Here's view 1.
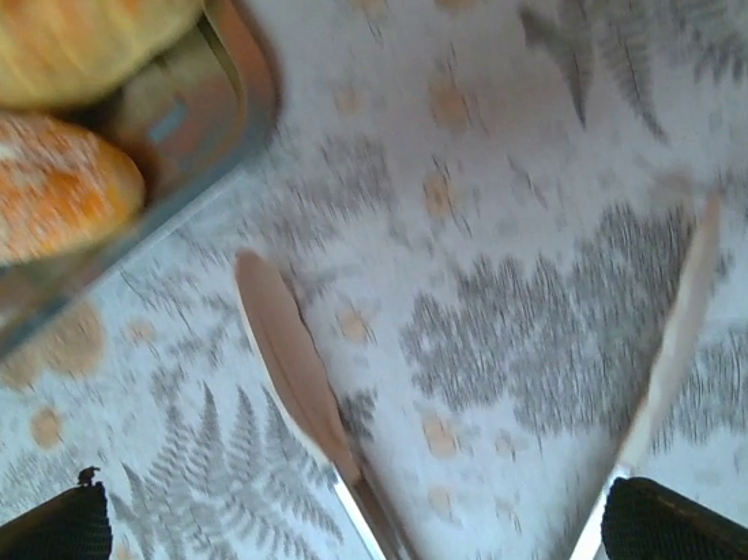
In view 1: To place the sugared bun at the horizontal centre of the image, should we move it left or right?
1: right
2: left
1

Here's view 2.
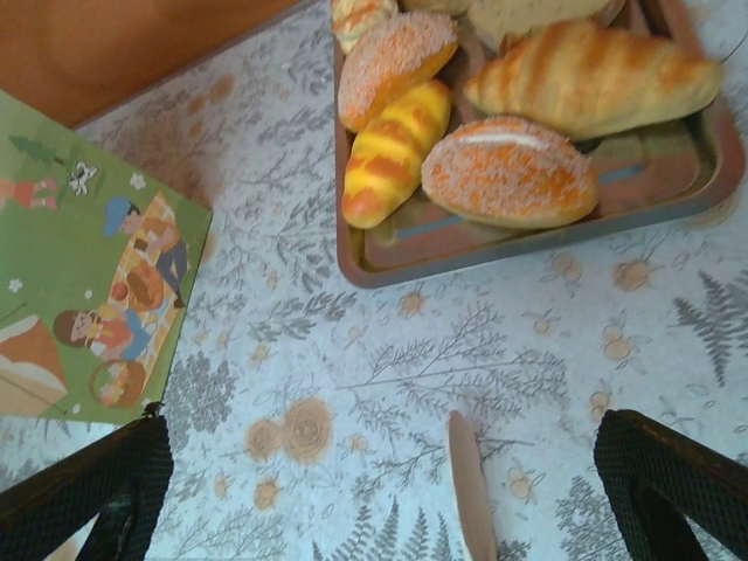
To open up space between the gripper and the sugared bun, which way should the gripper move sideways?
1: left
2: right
1

